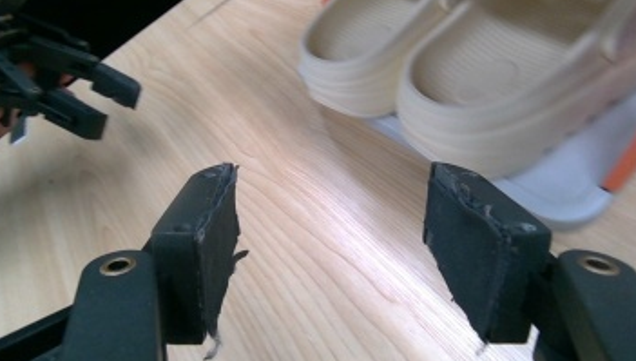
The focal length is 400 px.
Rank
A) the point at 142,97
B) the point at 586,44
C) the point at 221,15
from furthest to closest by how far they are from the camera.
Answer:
the point at 221,15 → the point at 142,97 → the point at 586,44

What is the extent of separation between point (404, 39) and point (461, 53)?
3.5cm

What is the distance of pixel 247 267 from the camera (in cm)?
25.7

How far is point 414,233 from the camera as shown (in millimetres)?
236

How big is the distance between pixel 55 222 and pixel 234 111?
0.625 feet

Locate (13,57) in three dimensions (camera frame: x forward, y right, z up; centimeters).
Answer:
(28.2, -22.9, 9.3)

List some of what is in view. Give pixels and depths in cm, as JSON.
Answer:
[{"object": "beige slippers", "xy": [461, 64], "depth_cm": 23.7}]

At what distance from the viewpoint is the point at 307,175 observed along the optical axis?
0.284m

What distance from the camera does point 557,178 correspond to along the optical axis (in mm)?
216

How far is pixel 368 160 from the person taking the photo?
275 mm

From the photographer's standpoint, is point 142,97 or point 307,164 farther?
point 142,97

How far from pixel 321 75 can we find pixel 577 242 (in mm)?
170

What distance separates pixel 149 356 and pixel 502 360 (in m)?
0.186

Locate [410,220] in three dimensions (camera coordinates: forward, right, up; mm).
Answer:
(240, 55, -24)

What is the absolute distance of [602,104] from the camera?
21.8cm

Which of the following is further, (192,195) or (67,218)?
(67,218)

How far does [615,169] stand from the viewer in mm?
197

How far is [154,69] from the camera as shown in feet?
1.423
